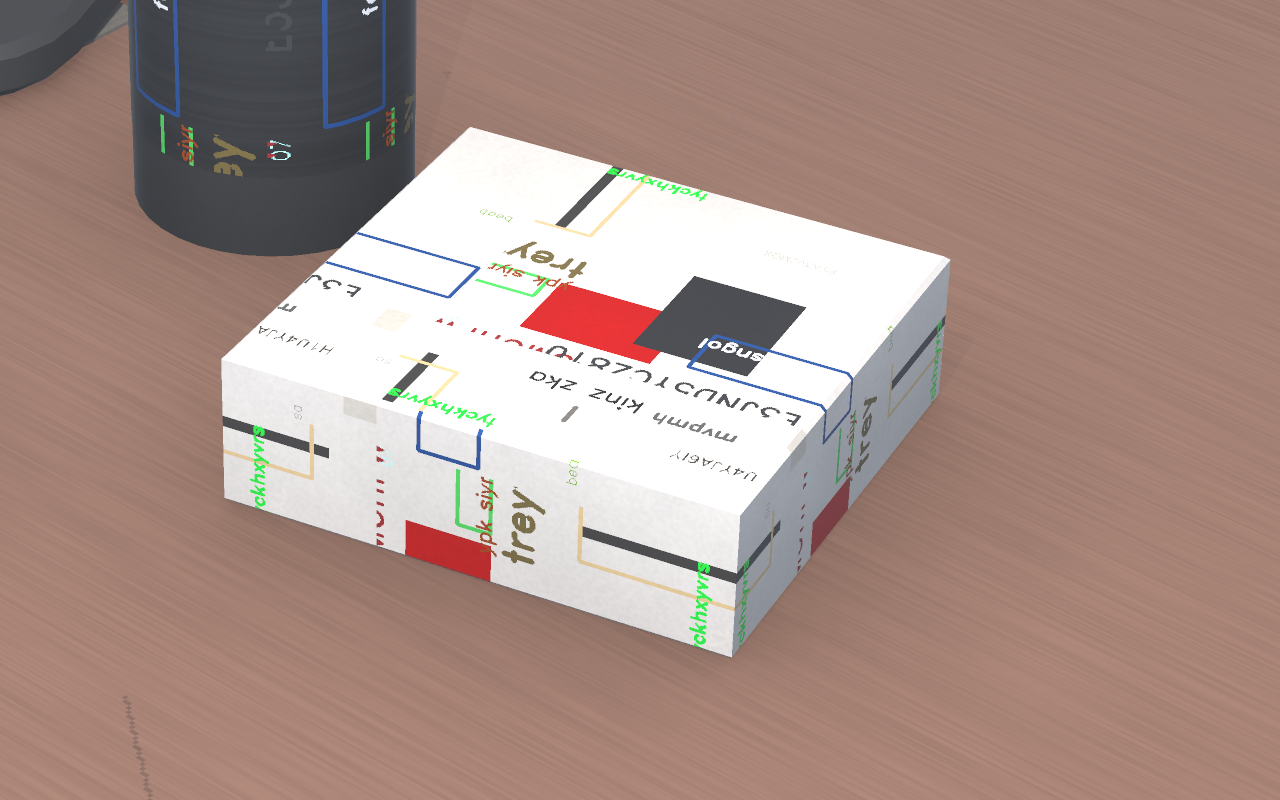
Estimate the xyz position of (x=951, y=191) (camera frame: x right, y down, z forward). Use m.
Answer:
(0.053, -0.036, 0.715)

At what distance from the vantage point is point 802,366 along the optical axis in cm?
61.9

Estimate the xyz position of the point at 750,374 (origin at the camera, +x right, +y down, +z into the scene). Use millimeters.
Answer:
(16, -4, 616)

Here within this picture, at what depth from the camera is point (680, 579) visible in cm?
59.8

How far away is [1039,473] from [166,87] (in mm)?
155

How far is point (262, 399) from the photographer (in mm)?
617

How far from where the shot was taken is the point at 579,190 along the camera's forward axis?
0.659 meters

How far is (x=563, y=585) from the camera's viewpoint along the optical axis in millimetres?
608

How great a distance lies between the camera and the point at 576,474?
23.50 inches

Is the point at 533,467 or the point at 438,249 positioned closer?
the point at 533,467

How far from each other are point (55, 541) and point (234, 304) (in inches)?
2.77

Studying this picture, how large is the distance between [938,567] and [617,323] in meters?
0.060

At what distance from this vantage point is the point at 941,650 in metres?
0.606

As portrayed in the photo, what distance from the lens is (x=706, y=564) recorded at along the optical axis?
594 millimetres

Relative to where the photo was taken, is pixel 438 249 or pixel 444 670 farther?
pixel 438 249

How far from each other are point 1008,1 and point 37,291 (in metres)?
0.199

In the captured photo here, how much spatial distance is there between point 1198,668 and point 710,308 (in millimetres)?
91

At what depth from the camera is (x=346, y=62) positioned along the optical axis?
67.4cm

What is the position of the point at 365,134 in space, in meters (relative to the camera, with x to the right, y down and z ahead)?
(-0.045, -0.043, 0.684)

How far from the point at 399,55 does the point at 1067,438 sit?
0.127 meters
